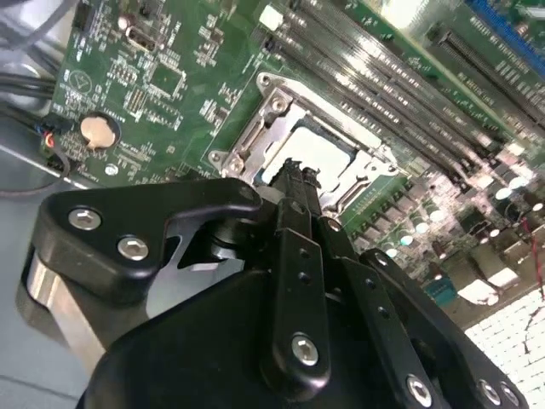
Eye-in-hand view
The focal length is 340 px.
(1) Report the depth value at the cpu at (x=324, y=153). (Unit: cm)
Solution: Looking through the camera, the cpu at (x=324, y=153) is about 20 cm away.
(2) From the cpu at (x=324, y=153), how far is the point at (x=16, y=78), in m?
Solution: The real-world distance between the cpu at (x=324, y=153) and the point at (x=16, y=78) is approximately 0.18 m.
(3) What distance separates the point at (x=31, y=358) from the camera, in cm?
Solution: The distance from the camera to the point at (x=31, y=358) is 14 cm.
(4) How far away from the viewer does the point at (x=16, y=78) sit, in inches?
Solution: The point at (x=16, y=78) appears at a camera distance of 8 in.
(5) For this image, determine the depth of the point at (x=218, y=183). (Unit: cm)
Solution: The point at (x=218, y=183) appears at a camera distance of 11 cm.
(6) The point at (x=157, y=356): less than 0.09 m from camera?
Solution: yes
